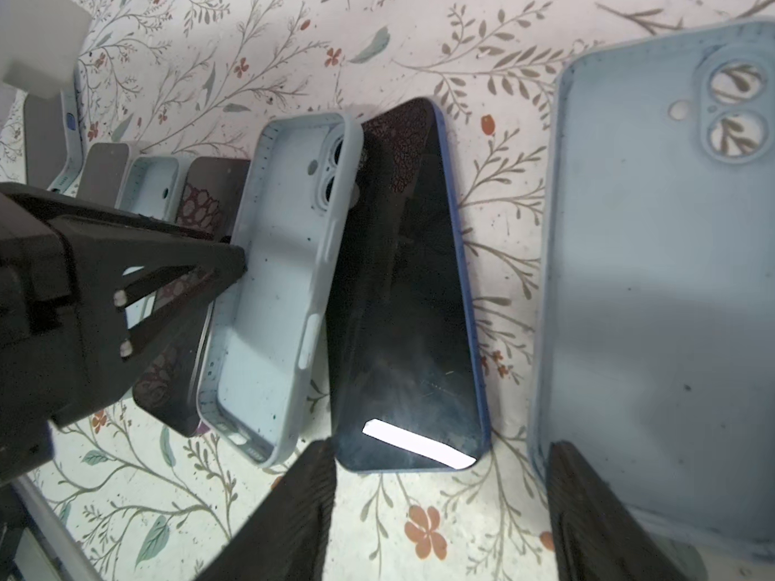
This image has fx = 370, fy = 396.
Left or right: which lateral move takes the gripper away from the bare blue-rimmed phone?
right
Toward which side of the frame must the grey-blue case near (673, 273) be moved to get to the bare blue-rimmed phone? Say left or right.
left
